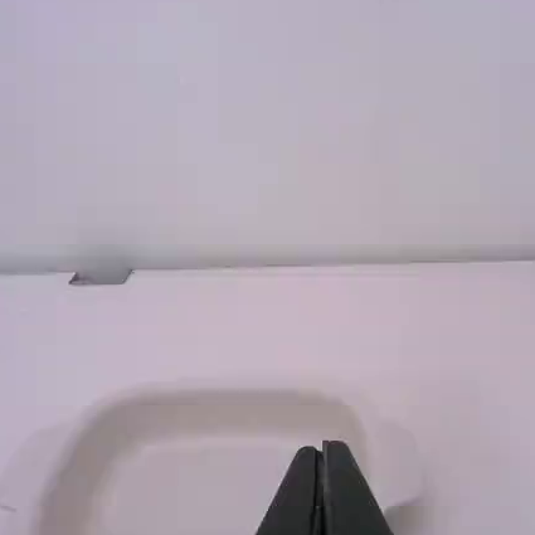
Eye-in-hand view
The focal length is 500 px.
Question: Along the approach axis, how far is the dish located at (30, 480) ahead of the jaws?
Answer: 12.9 cm.

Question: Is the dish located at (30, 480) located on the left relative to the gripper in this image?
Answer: Yes.

